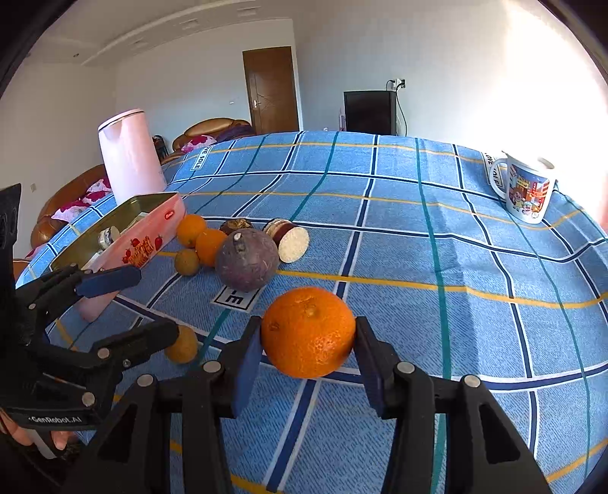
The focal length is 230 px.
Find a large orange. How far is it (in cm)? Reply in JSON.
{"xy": [309, 333], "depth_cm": 9.5}
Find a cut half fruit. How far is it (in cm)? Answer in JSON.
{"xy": [290, 239], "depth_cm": 19.5}
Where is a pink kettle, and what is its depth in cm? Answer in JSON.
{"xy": [131, 155], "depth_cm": 34.8}
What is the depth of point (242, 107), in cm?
342.1
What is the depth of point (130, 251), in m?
0.206
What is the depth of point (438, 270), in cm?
17.6
